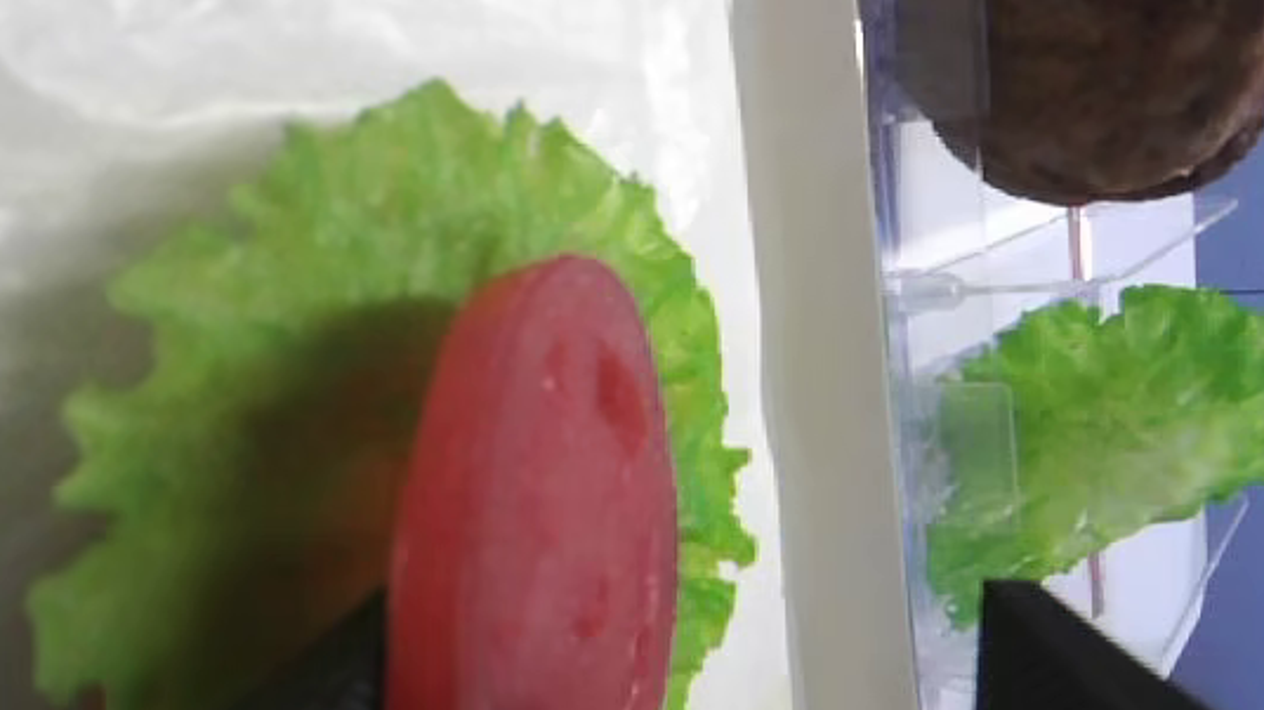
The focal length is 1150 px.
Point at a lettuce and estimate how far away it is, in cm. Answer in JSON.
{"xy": [1163, 406], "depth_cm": 29.5}
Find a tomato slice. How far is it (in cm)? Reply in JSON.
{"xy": [534, 579], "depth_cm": 11.5}
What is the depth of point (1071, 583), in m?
0.445
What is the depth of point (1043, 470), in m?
0.306
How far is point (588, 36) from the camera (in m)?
0.194
